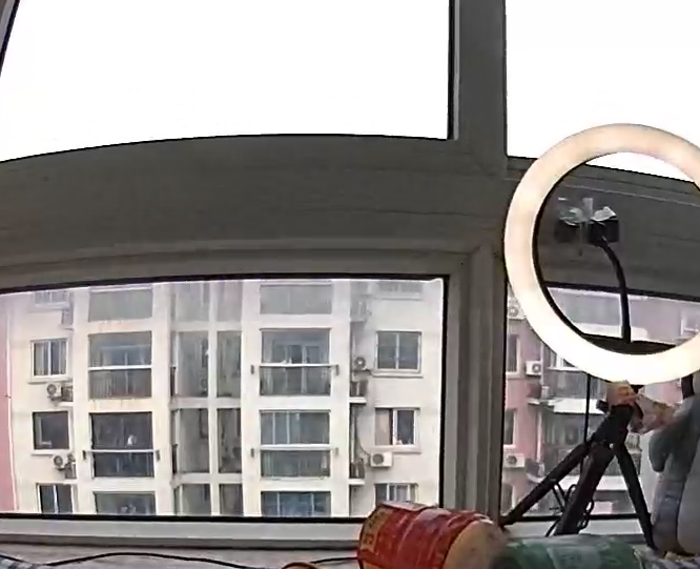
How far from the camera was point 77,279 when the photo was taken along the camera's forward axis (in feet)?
2.422

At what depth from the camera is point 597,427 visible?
2.054 feet

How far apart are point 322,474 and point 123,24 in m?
0.640

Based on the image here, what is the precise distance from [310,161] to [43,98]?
37.6 centimetres

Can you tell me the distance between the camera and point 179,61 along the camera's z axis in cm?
76.5

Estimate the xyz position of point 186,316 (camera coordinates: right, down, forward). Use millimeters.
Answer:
(-196, 31, 768)

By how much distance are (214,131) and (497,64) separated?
339mm

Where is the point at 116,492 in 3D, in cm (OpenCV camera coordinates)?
(-29.9, 24.3, 74.7)

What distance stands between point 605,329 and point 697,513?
0.762 feet

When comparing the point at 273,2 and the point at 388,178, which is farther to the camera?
the point at 273,2

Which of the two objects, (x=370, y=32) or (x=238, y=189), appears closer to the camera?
(x=238, y=189)

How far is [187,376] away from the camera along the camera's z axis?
762 mm

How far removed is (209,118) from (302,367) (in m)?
0.323

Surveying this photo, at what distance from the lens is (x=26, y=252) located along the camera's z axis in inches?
27.84

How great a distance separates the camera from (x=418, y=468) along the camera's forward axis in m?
0.754

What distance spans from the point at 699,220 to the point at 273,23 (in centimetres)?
56.7

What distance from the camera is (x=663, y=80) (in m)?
0.810

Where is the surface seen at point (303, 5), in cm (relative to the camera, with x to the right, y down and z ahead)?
(-6.7, -36.1, 77.6)

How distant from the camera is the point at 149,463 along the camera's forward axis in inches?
29.58

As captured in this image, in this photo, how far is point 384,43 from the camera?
76.9 cm
